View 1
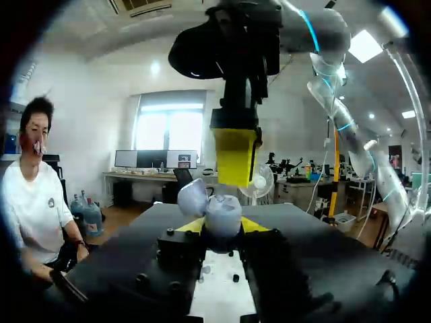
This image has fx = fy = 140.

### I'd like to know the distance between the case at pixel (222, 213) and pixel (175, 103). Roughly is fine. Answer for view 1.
10ft

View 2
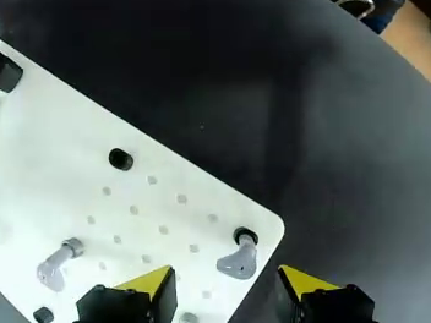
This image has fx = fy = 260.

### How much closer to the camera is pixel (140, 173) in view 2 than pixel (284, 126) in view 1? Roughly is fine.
8ft

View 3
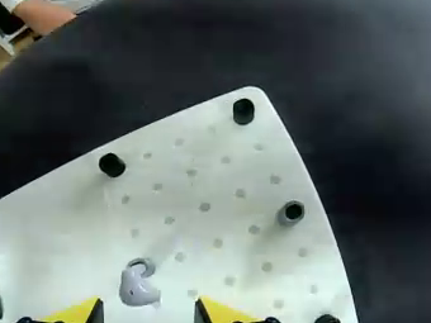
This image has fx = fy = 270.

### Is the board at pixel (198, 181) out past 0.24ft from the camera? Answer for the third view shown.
yep

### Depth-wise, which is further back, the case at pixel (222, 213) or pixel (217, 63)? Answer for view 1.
pixel (217, 63)

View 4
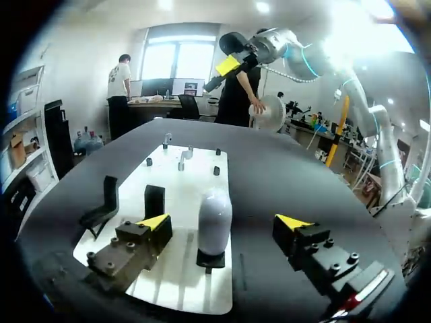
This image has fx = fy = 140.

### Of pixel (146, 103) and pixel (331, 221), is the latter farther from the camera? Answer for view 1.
nope

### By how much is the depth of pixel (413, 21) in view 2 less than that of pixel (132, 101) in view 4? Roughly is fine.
3ft

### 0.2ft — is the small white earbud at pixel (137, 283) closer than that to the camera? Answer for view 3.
nope

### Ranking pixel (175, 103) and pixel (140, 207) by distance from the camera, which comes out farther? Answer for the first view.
pixel (175, 103)

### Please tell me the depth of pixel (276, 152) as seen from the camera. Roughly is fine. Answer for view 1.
9ft

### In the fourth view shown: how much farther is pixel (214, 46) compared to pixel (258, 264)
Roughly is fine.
6ft

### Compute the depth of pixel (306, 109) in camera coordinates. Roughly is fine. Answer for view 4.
8ft

